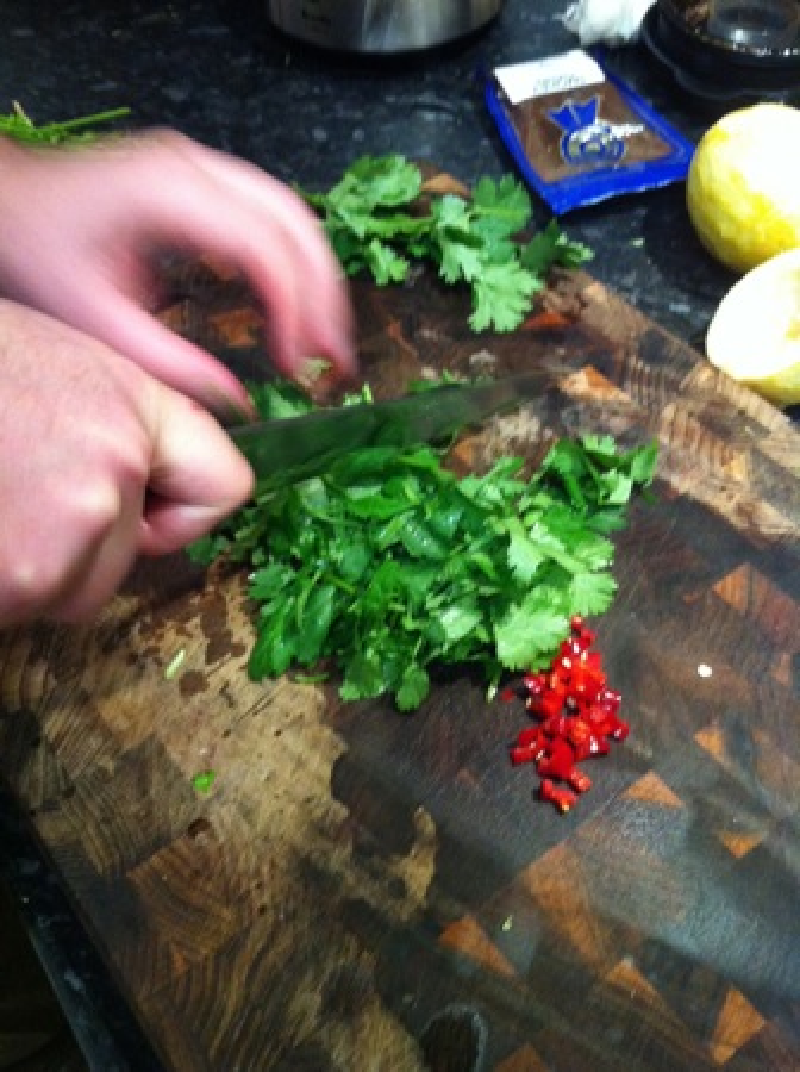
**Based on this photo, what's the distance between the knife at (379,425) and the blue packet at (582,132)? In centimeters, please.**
~28.6 cm.

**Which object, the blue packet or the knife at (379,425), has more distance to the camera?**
The blue packet.

